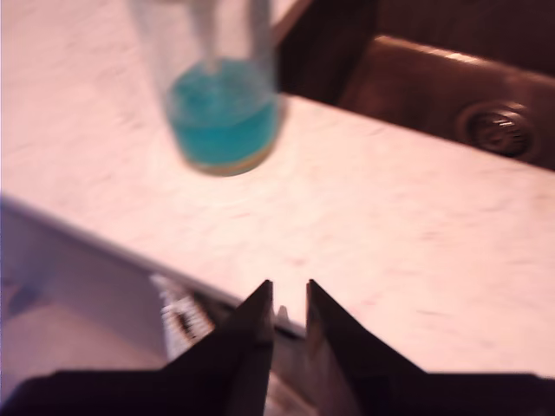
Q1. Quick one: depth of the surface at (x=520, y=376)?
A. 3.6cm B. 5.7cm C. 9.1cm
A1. B

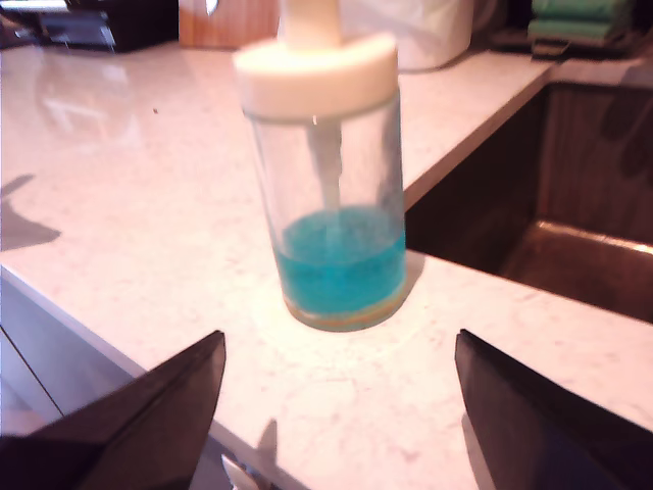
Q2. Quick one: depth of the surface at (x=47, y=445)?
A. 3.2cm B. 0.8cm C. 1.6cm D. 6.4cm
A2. D

